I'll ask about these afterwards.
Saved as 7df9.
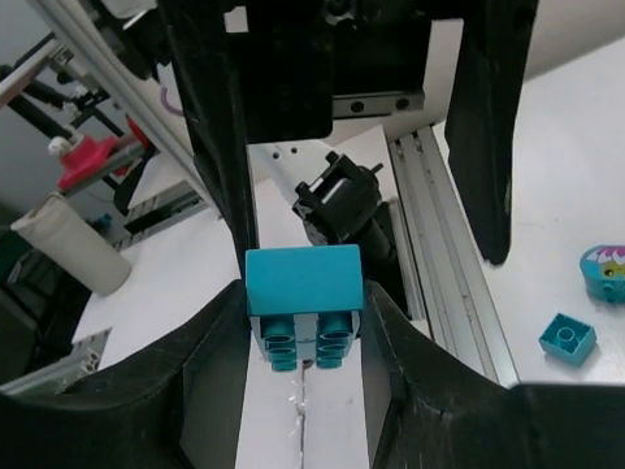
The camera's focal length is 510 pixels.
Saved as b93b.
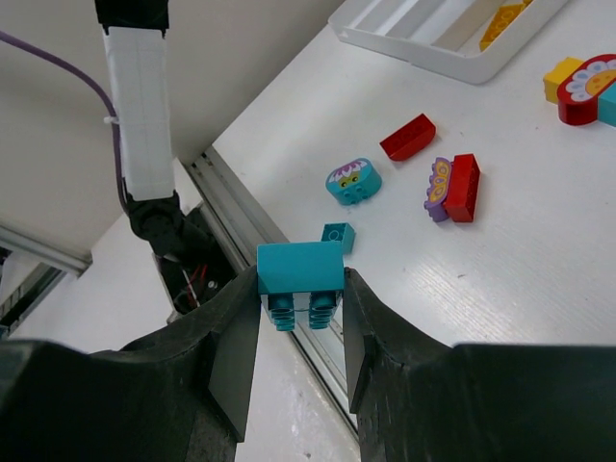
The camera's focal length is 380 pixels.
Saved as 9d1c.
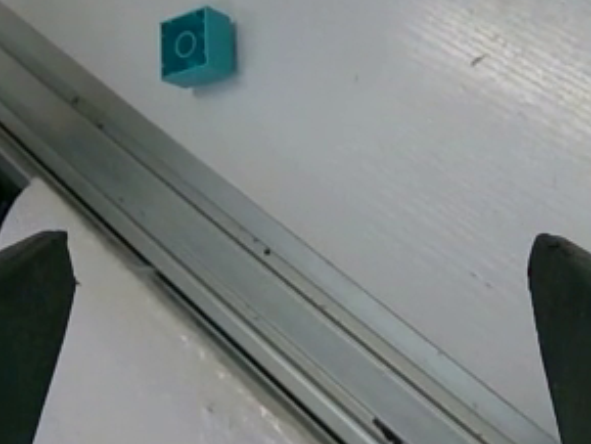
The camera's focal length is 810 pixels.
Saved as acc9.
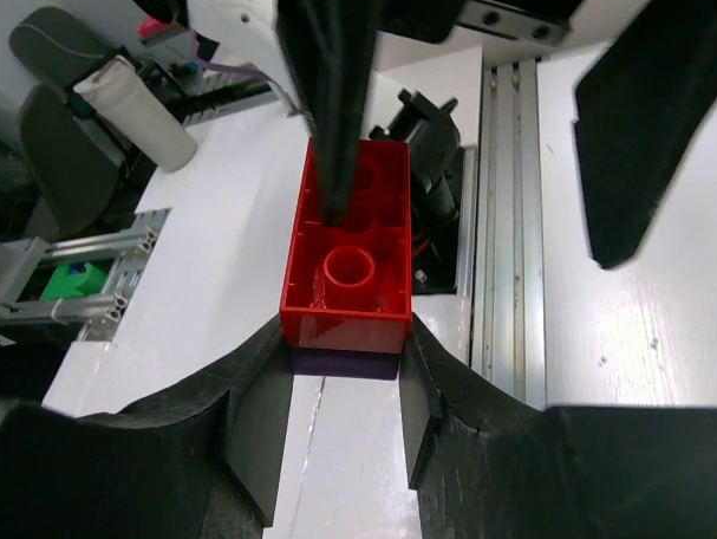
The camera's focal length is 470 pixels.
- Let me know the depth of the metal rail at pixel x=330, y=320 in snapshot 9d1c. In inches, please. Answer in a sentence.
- I'd estimate 14.4 inches.
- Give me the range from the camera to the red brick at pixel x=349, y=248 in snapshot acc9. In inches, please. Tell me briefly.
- Looks like 4.7 inches.
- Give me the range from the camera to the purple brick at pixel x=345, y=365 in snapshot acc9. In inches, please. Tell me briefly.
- Estimated at 5.0 inches.
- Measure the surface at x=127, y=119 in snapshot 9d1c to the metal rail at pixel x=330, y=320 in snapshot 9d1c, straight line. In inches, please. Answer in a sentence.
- It's about 6.7 inches.
